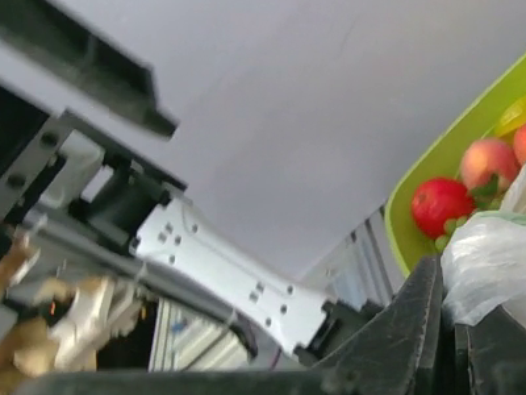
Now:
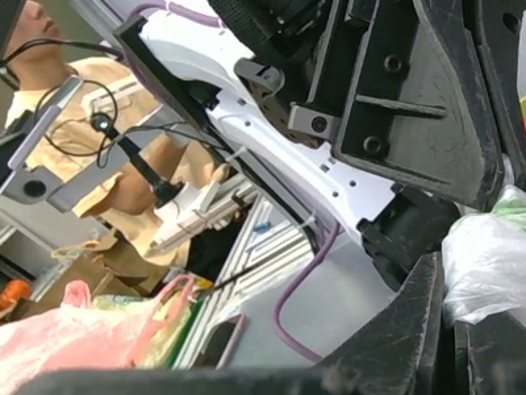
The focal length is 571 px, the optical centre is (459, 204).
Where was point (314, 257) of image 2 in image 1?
[250, 355]
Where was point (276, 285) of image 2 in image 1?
hidden
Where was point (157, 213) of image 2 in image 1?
[51, 334]
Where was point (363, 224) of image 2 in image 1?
[299, 350]
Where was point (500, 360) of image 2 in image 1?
on the gripper
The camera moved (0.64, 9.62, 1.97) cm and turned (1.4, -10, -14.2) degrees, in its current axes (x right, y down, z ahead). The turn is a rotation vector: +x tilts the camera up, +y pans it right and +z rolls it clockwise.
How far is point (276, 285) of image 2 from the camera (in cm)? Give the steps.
Same point in image 1: hidden, so can't triangulate
Estimated depth ≈ 90.0 cm
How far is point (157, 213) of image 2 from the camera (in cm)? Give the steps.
Same point in image 1: (51, 334)
Lens distortion: too large to triangulate
Estimated depth ≈ 141.8 cm
